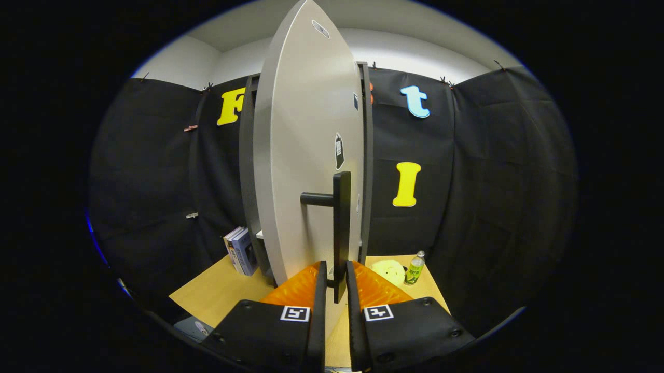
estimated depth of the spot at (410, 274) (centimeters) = 62.3
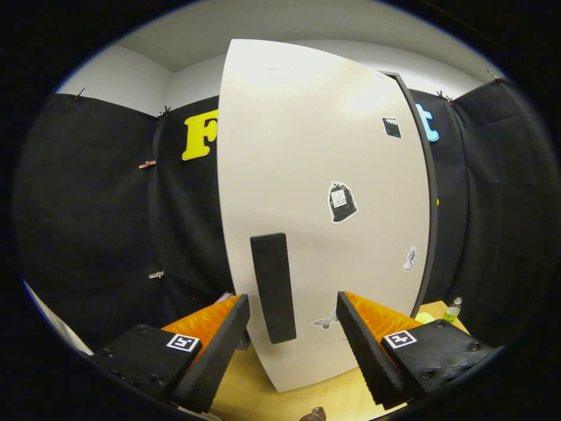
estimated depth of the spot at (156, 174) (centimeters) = 96.2
